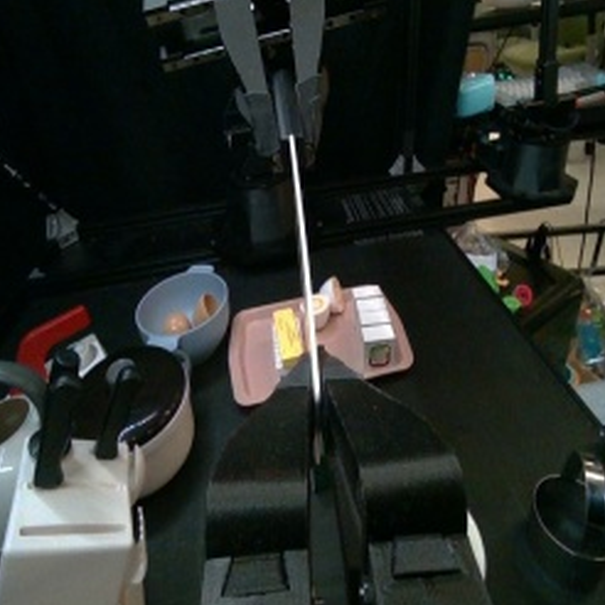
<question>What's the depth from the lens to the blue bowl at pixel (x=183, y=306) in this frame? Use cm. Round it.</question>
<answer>Roughly 56 cm.</answer>
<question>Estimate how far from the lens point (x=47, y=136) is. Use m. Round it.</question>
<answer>It's about 0.73 m away.</answer>
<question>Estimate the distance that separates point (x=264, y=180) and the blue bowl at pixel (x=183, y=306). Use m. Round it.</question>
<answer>Estimated: 0.19 m.</answer>
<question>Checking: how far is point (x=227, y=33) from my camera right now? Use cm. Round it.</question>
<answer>Its depth is about 19 cm.</answer>
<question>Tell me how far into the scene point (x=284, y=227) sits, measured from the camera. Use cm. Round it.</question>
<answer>Roughly 64 cm.</answer>
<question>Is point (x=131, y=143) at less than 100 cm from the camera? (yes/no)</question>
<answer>Yes</answer>
